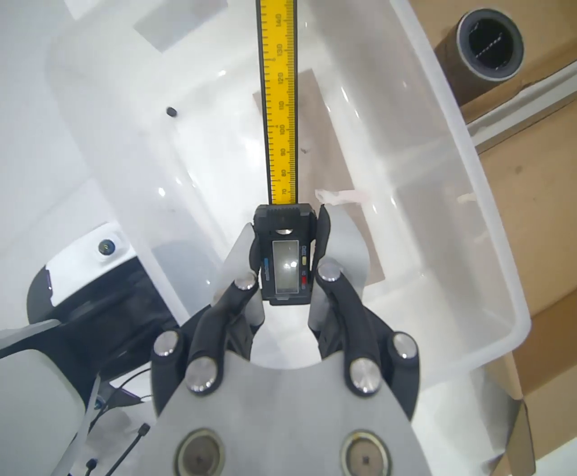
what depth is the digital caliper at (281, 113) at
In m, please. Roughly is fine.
0.10 m
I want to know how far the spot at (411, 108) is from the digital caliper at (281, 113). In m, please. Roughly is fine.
0.08 m
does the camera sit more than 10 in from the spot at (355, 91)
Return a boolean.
false
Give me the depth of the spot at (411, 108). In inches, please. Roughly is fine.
5 in
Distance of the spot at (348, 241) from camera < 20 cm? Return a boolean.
true
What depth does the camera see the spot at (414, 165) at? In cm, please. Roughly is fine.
15 cm
